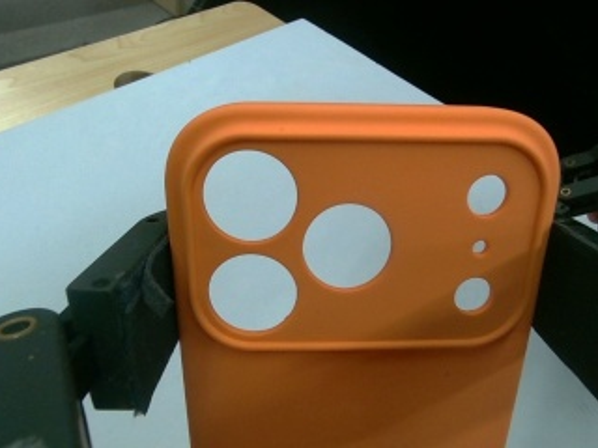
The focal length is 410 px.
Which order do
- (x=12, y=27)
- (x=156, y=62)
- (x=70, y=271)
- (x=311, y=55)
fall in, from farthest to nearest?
(x=12, y=27), (x=311, y=55), (x=156, y=62), (x=70, y=271)

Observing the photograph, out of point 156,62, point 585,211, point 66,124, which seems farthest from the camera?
point 156,62

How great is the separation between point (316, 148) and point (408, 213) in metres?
0.021

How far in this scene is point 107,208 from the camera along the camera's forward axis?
11.74 inches

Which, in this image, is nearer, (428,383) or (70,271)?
(428,383)

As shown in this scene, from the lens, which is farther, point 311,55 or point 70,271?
point 311,55

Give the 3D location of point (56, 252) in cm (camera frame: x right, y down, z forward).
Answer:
(-15.8, 1.9, 26.9)

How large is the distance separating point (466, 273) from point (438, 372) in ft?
0.076

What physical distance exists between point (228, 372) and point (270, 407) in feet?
0.041

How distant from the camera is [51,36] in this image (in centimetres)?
153.6

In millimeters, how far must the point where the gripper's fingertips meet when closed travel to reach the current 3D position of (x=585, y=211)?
183

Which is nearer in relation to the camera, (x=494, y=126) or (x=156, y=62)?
(x=494, y=126)

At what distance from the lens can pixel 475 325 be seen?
0.267 ft

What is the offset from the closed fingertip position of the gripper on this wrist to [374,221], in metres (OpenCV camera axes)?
(0.052, -0.004, 0.235)

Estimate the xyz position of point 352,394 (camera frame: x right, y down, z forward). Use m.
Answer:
(0.011, 0.037, 0.086)

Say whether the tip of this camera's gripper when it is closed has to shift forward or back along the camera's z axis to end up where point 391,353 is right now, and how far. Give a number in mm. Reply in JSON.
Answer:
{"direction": "back", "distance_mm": 28}

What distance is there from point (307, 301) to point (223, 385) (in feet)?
0.087

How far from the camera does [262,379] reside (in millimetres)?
85

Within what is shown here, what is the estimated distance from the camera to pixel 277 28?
514 mm

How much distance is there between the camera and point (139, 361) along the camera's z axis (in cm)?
7.1

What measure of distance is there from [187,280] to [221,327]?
0.012 metres

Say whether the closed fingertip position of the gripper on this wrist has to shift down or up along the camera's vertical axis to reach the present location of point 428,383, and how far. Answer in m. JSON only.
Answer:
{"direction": "down", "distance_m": 0.032}

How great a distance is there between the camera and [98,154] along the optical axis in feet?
1.074

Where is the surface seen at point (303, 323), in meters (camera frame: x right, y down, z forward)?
(0.001, 0.020, 0.081)

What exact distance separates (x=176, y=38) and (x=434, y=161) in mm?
498

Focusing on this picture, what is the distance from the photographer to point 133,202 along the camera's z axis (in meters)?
0.306

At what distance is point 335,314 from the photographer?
8.0 cm
